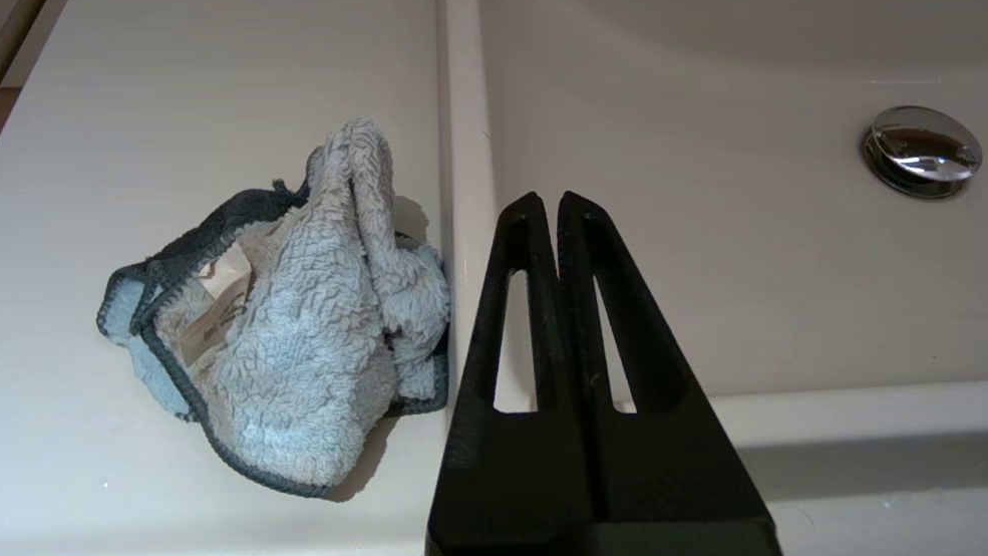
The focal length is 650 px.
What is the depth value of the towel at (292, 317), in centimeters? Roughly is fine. 20
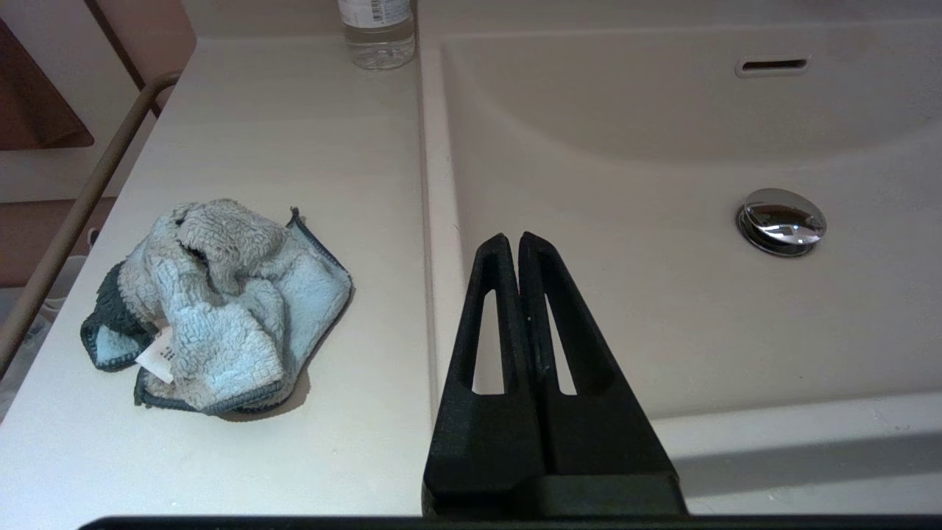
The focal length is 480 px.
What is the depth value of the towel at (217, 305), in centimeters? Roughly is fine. 24
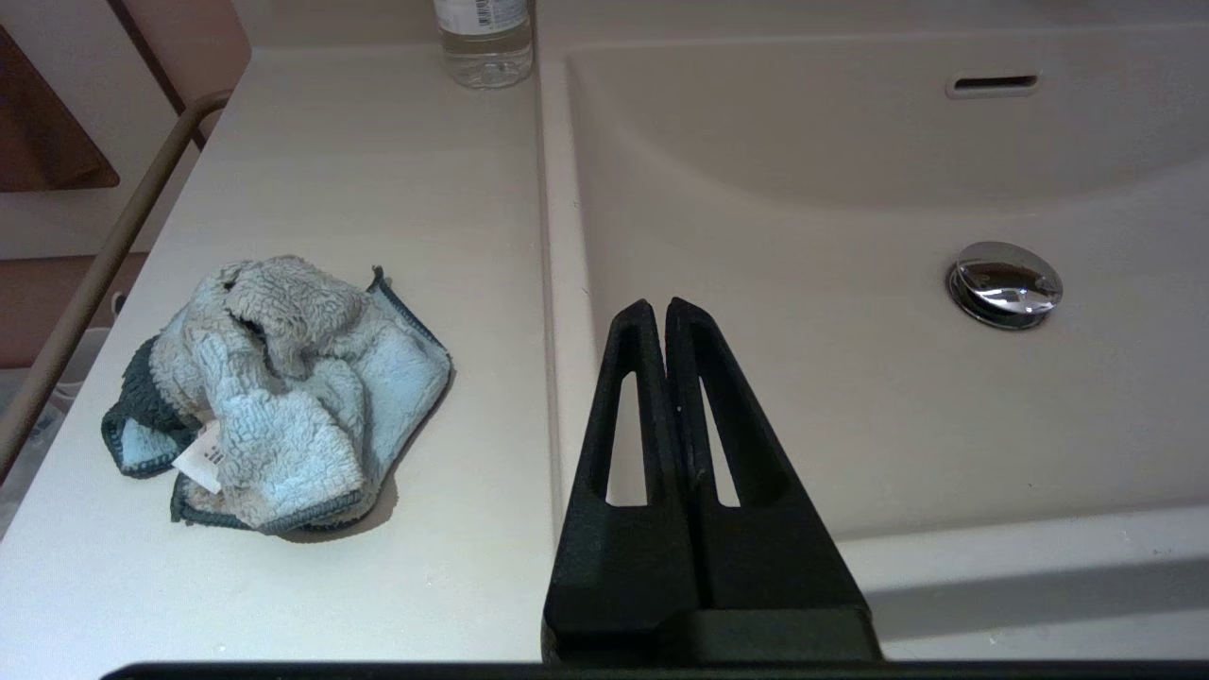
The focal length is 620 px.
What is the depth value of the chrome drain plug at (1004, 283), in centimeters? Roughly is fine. 39
